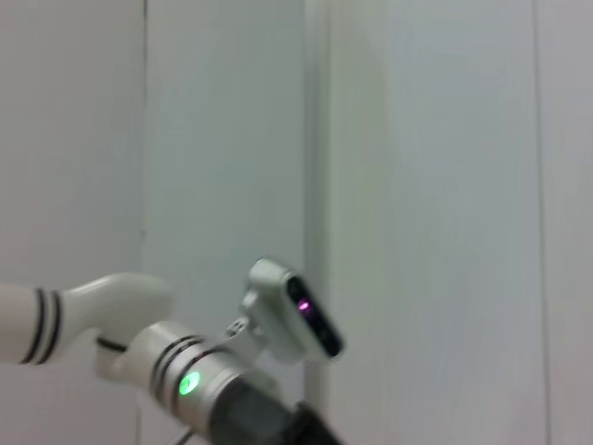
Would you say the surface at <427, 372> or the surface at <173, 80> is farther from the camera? The surface at <173, 80> is the farther one.
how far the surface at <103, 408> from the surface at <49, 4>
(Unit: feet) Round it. Approximately 3 ft.
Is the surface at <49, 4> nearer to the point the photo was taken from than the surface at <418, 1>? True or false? false
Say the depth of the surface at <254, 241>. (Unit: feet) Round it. Approximately 5 ft.
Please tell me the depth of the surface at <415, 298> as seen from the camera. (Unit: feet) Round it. I'd say 3 ft.
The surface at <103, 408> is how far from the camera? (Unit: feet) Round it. Its depth is about 5 ft.
